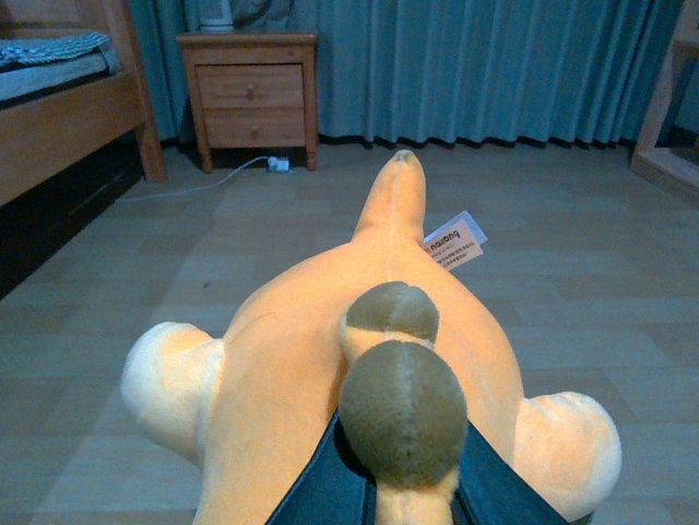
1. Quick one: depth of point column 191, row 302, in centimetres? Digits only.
101.4
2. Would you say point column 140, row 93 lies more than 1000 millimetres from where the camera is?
Yes.
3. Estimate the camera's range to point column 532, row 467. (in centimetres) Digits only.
14.8
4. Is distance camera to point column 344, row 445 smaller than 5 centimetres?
No.
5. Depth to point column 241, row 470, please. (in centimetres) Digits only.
11.7
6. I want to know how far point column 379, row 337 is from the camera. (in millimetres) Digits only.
86
